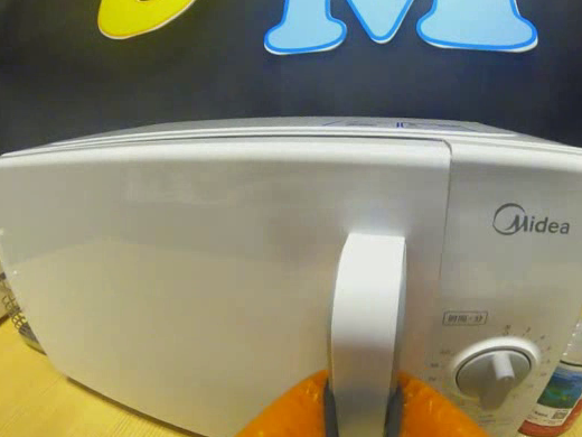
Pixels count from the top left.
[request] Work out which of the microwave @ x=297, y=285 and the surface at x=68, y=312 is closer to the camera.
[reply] the microwave @ x=297, y=285
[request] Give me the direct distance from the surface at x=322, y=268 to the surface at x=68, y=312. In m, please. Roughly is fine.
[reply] About 0.17 meters, straight-line.
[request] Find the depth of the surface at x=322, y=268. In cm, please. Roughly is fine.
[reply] I'd estimate 12 centimeters.
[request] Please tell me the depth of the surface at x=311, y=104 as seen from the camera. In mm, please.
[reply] 472 millimeters or so.
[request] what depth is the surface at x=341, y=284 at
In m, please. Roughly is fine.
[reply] 0.10 meters.
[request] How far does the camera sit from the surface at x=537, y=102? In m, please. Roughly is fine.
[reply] 0.36 meters or so.
